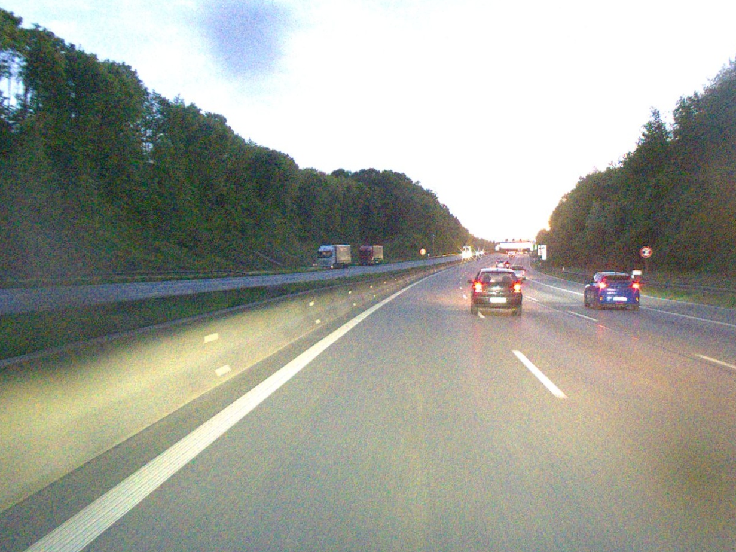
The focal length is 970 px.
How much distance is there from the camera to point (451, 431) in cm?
910

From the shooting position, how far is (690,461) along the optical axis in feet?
25.2

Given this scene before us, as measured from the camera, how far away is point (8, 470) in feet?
20.4

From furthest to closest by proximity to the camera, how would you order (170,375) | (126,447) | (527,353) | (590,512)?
(527,353) → (170,375) → (126,447) → (590,512)

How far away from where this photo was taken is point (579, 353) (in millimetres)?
17398

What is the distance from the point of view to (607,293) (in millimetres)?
35444

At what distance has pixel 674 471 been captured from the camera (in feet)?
23.9

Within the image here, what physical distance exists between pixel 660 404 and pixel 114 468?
20.9ft

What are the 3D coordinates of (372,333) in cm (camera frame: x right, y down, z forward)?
(10, 123, 2185)

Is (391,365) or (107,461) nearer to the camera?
(107,461)

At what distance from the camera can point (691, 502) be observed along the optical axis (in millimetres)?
6342

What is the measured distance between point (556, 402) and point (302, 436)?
3.52 meters

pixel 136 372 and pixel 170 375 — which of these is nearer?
pixel 136 372

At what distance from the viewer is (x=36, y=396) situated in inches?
276

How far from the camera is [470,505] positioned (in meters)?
6.29

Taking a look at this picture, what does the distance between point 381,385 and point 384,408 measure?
6.42ft

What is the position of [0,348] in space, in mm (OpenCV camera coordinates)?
(-2815, 529, 7701)

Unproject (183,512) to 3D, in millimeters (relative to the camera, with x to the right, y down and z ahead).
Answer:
(-1139, 1404, 6146)

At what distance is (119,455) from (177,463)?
61 cm

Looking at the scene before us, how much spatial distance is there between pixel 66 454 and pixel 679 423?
19.5ft

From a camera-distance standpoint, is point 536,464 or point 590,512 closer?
point 590,512

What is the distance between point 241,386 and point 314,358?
3.67 meters

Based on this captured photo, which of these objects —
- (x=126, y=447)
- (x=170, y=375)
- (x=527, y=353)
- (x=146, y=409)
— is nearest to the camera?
(x=126, y=447)
